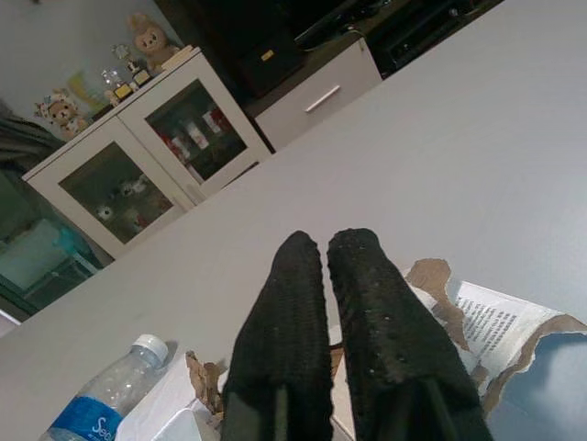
1. Give me the difference in range between the spot at (62, 157) and the spot at (94, 390), the first being farther.
3.1 ft.
2. I'd like the distance from the camera to the spot at (563, 220).
0.8 ft.
3. Assess if the spot at (107, 106) is at a larger distance from the camera than the spot at (63, 187). (yes/no)
Yes.
4. Between the spot at (63, 187) and the spot at (174, 178), how far is it?
1.2 ft.
5. Estimate the distance from the camera to the spot at (174, 178).
4.5 ft.
6. From the viewpoint of this shot, is the spot at (509, 284) under 0.3 ft away? (yes/no)
No.
